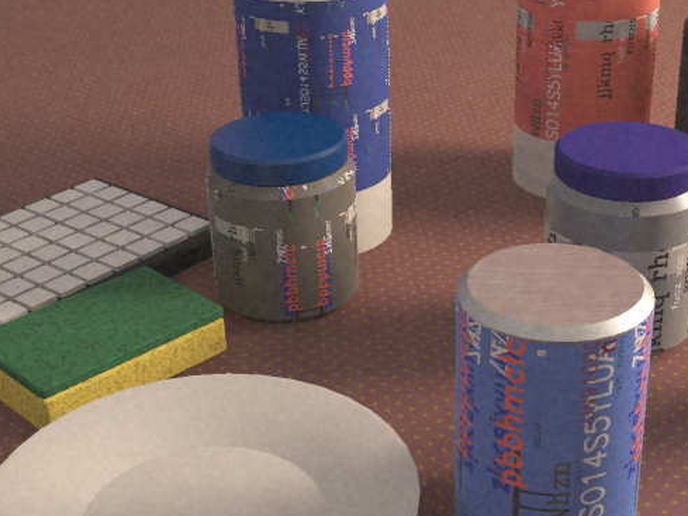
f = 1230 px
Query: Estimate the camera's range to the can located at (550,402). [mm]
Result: 440 mm
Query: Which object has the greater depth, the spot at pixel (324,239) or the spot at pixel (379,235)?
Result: the spot at pixel (379,235)
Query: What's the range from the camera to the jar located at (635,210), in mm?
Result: 573 mm
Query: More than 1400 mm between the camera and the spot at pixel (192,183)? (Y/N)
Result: N
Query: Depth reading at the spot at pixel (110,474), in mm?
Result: 537 mm
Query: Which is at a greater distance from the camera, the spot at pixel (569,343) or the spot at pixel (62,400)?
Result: the spot at pixel (62,400)
